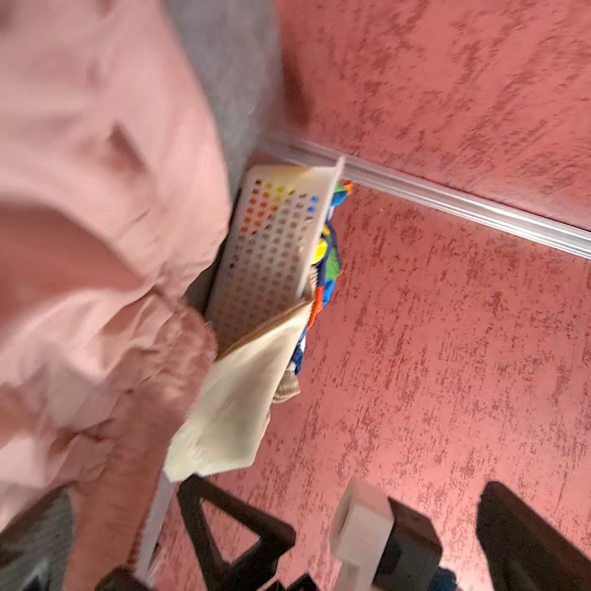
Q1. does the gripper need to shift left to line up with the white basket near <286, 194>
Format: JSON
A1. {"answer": false}

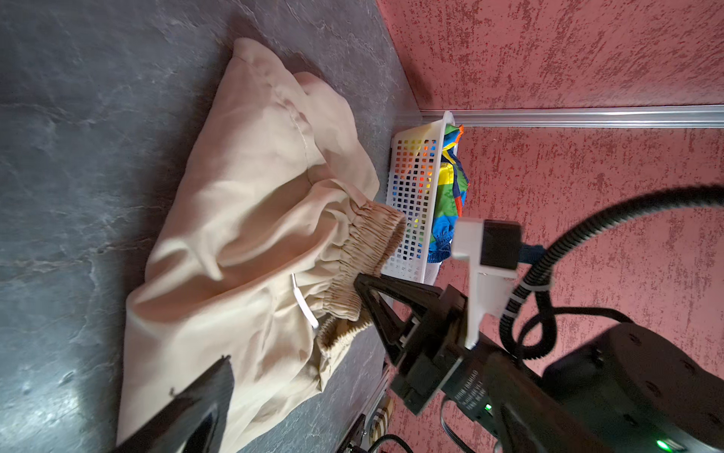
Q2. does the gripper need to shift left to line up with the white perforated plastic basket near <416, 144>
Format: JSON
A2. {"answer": false}

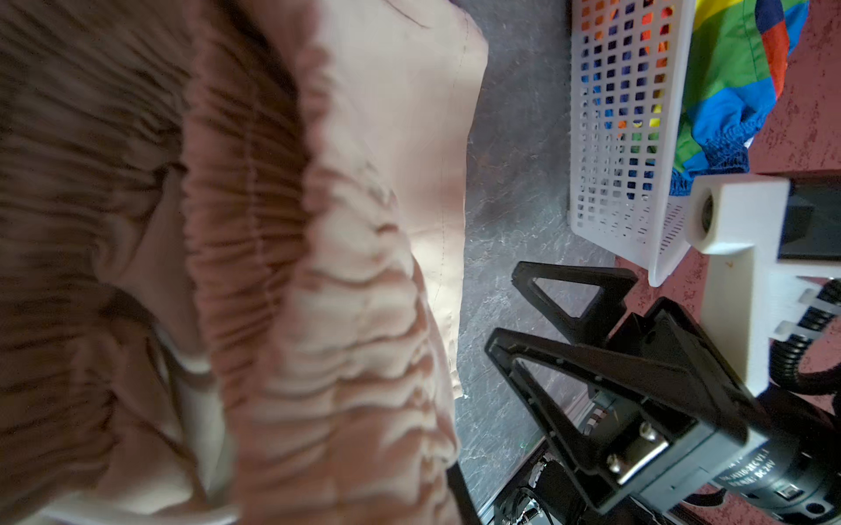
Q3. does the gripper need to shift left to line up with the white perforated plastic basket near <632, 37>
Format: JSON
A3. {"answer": false}

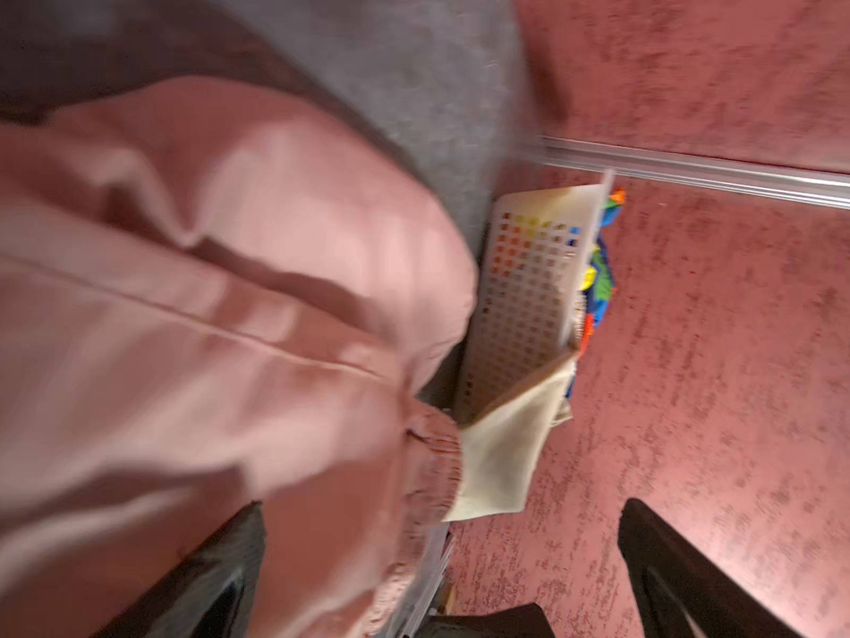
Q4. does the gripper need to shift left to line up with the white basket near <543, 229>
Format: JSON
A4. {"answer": false}

